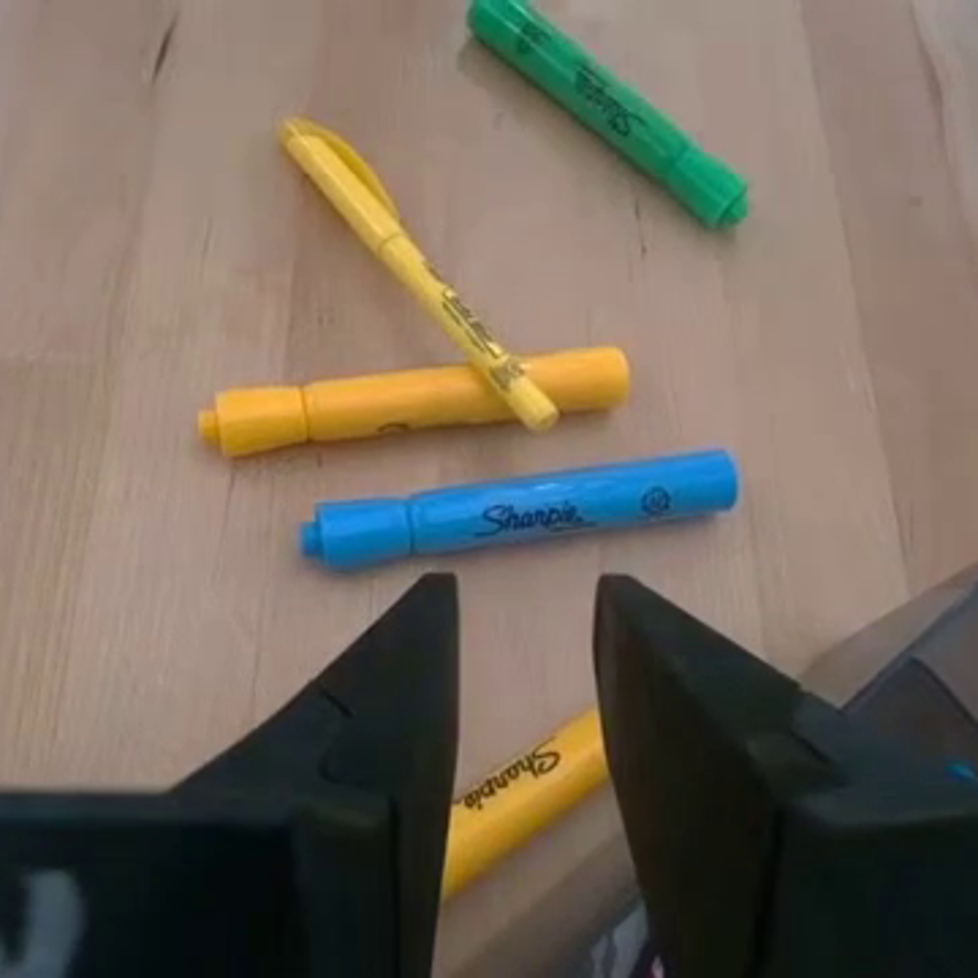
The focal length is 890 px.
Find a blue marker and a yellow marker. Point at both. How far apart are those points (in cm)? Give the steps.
Blue marker: at (634, 493), depth: about 23.5 cm
Yellow marker: at (343, 175), depth: about 26.0 cm
Difference across the image: about 12.3 cm
Depth difference = 26.0 - 23.5 = 2.5 cm
Straight-line distance = sqrt(difference across the image^2 + depth difference^2) = sqrt(12.3^2 + 2.5^2) = 12.6 cm
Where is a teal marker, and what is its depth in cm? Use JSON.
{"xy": [596, 85], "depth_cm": 29.2}
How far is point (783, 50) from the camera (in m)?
0.338
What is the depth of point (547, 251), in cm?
28.7
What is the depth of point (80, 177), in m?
0.278
